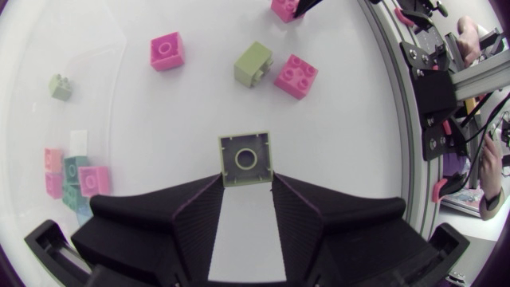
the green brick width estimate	2.9 cm.
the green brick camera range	10.7 cm.
